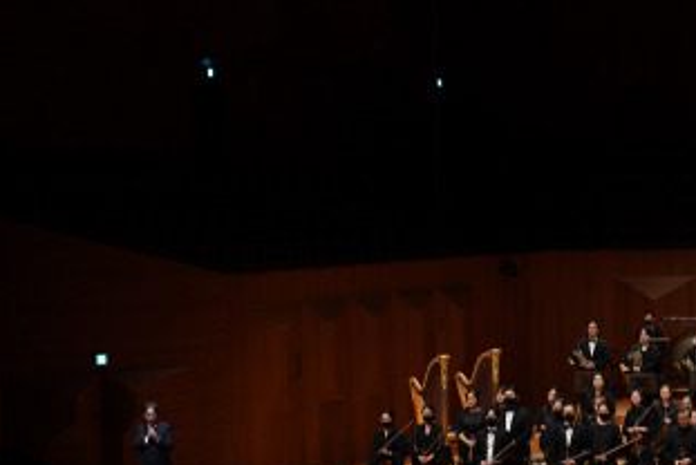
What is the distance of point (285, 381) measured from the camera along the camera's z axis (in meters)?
18.0

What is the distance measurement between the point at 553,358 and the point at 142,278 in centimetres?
750

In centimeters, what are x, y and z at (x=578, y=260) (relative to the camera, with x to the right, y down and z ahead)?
(341, 41, 2190)

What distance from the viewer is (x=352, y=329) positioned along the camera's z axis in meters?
18.8

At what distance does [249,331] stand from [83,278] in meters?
2.13

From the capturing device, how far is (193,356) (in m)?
17.2

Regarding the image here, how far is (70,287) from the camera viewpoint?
16.4 m

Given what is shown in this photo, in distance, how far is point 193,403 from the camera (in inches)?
675

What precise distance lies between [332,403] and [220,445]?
1.85m

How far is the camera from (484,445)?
14755mm

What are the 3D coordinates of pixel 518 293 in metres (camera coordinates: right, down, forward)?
(2.50, 0.91, 21.85)

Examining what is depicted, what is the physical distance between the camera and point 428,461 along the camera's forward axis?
1493 cm

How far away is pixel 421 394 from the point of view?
689 inches

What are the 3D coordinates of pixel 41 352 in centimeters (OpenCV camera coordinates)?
(-327, 129, 1632)

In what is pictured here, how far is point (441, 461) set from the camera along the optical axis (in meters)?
15.0
